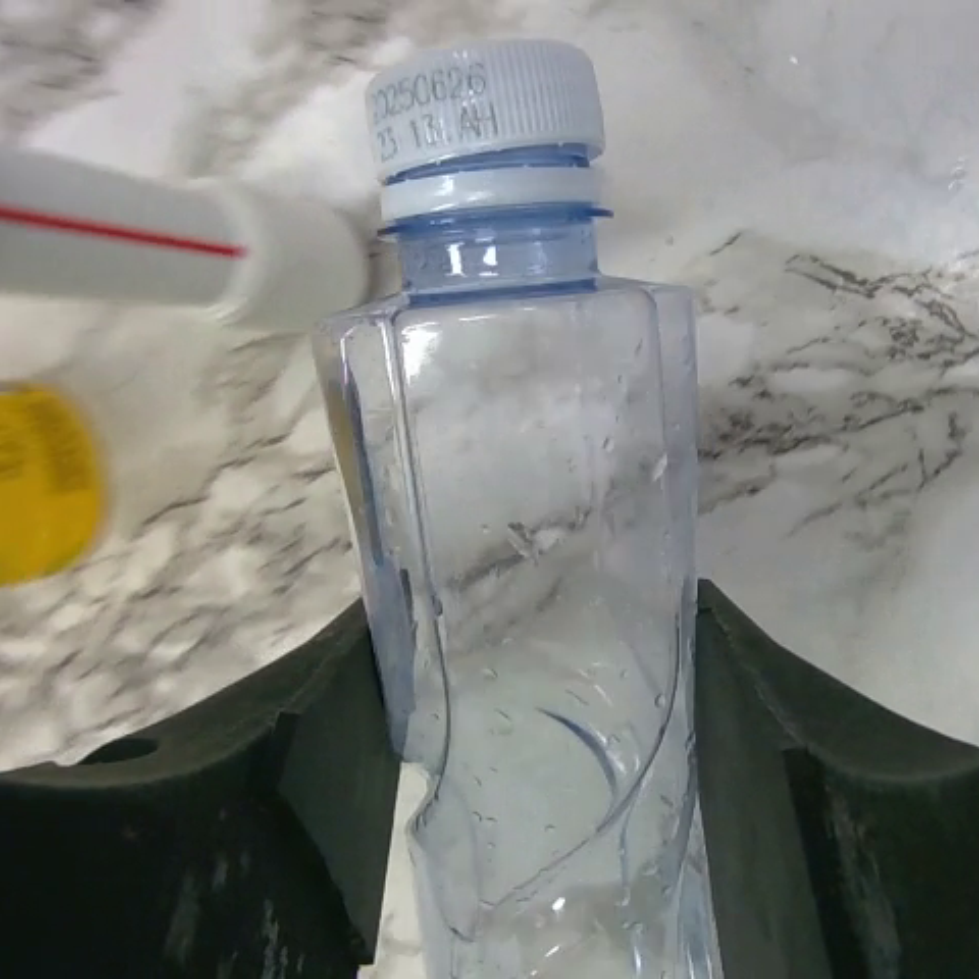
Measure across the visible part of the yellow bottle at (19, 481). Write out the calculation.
Real size ≈ 6.4 cm
Endpoints: (19, 386), (19, 582)
Size in the image = 582 − 386 = 196 px
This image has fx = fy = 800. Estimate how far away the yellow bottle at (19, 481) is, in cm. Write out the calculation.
Depth = focal length × real size / size in the image = 800 × 6.4 / 196 = 26.1 cm
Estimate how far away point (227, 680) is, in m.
0.265
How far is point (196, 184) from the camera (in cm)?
17.6
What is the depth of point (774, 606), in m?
0.199
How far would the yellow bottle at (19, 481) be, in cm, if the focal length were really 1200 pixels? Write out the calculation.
Depth = focal length × real size / size in the image = 1200 × 6.4 / 196 = 39.2 cm
